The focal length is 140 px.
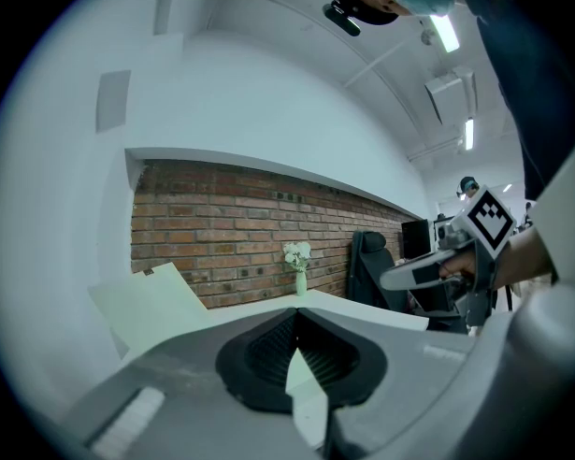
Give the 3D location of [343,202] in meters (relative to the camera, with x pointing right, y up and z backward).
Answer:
(0.446, 0.224, -1.074)

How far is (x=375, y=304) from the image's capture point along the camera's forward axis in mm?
739

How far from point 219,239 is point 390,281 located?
0.63 m

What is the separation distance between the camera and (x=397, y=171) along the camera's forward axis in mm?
1602

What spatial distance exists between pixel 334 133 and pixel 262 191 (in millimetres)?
744

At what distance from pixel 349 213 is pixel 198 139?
3.546 feet

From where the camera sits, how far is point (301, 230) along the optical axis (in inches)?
32.50

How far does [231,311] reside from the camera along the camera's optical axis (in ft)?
1.69

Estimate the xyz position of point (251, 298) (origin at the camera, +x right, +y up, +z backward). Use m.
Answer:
(-0.171, -0.327, -0.621)

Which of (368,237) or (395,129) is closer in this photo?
(368,237)

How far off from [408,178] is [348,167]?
1.90 metres

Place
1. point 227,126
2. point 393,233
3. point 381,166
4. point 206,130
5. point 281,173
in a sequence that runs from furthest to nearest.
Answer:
point 393,233 > point 381,166 > point 281,173 > point 227,126 > point 206,130

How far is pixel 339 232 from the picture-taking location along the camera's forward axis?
99.4 cm

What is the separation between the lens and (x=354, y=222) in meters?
1.11

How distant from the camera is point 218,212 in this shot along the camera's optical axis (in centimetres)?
61.6

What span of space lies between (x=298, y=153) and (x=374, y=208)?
42.05 inches

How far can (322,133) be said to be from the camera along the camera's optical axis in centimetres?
85.6

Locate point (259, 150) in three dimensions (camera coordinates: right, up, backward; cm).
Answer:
(-13.0, 36.9, -60.1)

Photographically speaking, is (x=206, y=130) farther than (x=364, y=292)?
No

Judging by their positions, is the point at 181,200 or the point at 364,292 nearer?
the point at 181,200

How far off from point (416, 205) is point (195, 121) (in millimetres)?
2961

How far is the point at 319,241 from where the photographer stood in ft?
2.88

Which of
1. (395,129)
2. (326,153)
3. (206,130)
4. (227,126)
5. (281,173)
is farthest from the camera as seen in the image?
(395,129)
